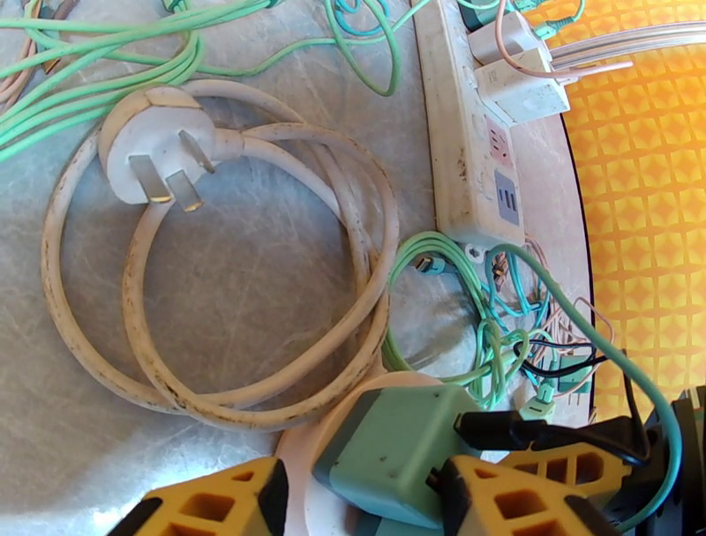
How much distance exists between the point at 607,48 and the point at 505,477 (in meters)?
0.83

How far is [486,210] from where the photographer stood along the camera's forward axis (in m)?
0.21

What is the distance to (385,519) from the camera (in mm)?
102

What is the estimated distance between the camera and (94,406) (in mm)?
91

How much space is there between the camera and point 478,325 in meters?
0.25

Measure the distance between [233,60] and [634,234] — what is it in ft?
2.33

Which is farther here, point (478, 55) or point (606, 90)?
point (606, 90)

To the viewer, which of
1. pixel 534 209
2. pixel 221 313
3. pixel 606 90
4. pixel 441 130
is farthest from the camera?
pixel 606 90

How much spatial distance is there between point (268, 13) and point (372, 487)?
20.5 centimetres

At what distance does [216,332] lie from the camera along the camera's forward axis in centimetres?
12.6

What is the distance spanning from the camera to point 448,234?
21.9 cm

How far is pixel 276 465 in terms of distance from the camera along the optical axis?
0.08m

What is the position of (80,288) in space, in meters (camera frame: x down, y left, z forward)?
(0.002, 0.088, 0.092)

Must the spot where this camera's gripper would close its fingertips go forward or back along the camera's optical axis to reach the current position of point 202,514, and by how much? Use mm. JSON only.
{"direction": "back", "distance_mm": 22}

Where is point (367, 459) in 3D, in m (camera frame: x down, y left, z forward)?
(0.050, -0.003, 0.096)

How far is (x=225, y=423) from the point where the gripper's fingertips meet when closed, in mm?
49

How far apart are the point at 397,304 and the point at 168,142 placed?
5.47 inches

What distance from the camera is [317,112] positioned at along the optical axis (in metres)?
0.16

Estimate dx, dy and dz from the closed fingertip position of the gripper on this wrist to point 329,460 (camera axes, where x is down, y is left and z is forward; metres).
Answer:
(0.006, 0.011, 0.015)

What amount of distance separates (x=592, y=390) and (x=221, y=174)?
0.74 m

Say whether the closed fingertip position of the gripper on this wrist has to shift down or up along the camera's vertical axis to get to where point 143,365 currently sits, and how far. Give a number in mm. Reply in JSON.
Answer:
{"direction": "up", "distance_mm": 23}

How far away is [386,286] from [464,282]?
9.2 centimetres

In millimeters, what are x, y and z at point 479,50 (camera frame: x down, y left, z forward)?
(-177, -93, 228)

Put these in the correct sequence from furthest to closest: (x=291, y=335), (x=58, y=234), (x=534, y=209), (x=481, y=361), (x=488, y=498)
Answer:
(x=534, y=209)
(x=481, y=361)
(x=291, y=335)
(x=58, y=234)
(x=488, y=498)

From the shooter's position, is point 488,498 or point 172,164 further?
point 172,164

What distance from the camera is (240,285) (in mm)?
134

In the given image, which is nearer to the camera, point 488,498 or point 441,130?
point 488,498
